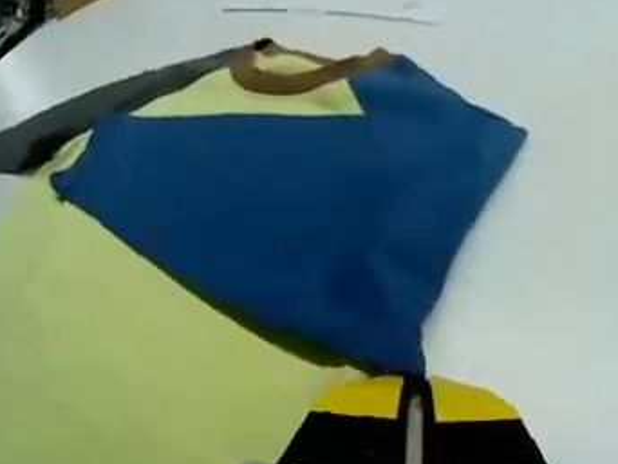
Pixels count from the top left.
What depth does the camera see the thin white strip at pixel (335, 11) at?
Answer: around 0.326 metres
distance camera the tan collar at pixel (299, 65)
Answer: around 0.257 metres
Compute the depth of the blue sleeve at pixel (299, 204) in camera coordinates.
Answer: around 0.172 metres
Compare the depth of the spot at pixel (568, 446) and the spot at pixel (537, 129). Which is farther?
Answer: the spot at pixel (537, 129)
